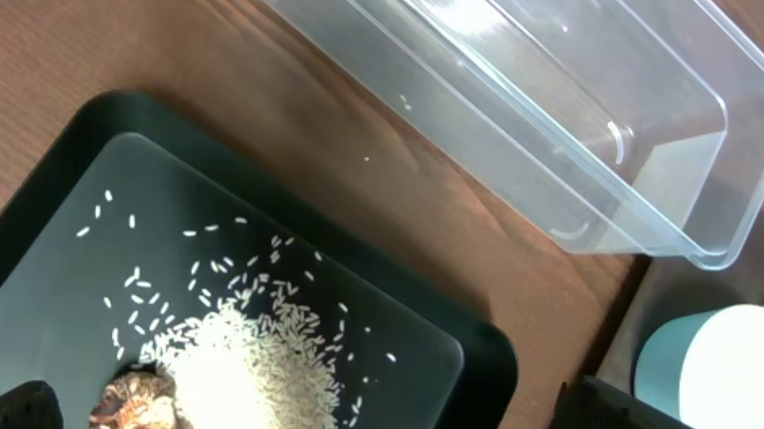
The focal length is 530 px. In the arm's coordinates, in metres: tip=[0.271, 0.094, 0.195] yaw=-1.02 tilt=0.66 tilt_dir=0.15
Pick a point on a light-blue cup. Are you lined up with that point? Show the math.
Light-blue cup: pixel (724, 366)
Going straight down, the gripper lands at: (201, 333)
Gap right in the image ≈ 0.341 m
Gap up in the image ≈ -0.024 m
Image right, in the arm's axes = (cos(yaw), sin(yaw)) = (cos(-1.02), sin(-1.02)) = (0.523, -0.852)
Image up, in the arm's axes = (-sin(yaw), cos(yaw)) = (0.852, 0.523)
Move = gap right × image right + gap up × image up = 0.341 × (0.523, -0.852) + (-0.024) × (0.852, 0.523) = (0.158, -0.303) m
Target = tip + move = (0.271, 0.094) + (0.158, -0.303) = (0.429, -0.209) m
Distance to move = √(0.158² + (-0.303)²) = 0.342 m
Lined up (within 0.02 m)? 0.342 ≥ 0.02, so no
